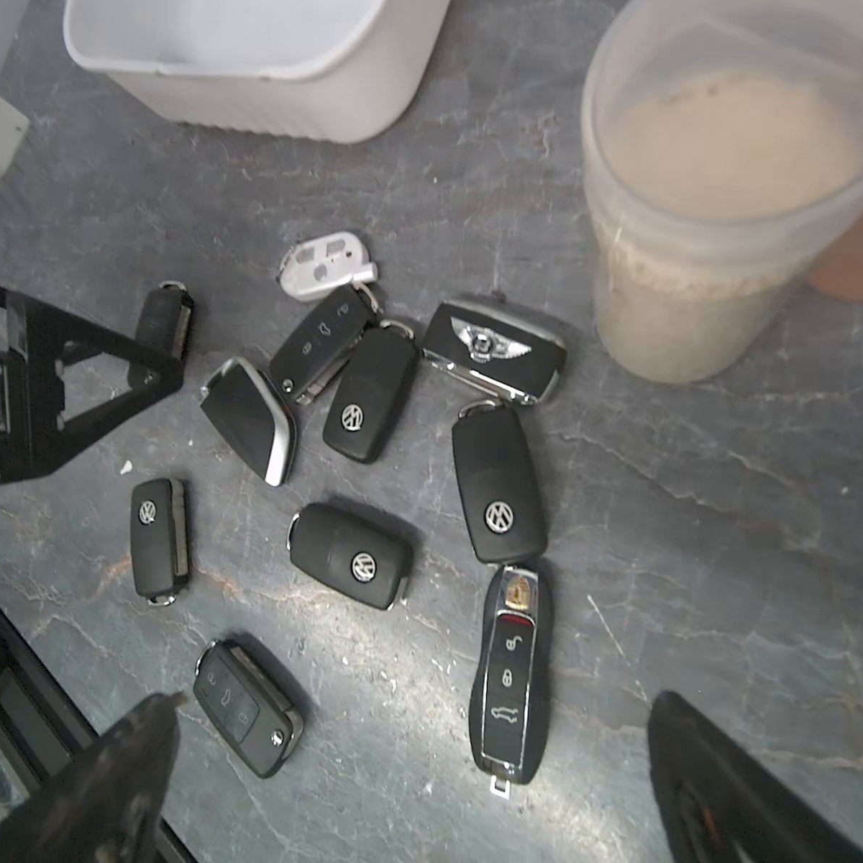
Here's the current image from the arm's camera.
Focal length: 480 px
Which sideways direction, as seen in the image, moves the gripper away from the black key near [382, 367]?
Right

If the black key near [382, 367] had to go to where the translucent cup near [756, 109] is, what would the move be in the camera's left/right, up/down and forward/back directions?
Right 98 mm / up 42 mm / back 127 mm

